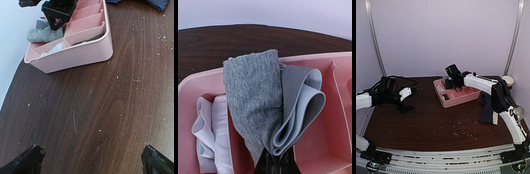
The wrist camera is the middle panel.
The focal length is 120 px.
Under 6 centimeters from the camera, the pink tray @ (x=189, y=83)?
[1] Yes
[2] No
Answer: 2
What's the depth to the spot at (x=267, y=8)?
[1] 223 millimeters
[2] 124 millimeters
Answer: 1
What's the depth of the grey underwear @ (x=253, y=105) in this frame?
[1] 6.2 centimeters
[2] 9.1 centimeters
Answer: 2
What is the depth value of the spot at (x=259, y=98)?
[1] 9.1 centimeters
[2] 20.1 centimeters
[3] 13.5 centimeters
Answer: 1
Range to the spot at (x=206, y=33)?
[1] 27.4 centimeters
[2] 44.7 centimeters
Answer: 1
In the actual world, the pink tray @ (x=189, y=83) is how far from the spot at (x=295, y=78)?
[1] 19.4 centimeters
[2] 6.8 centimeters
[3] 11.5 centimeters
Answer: 3
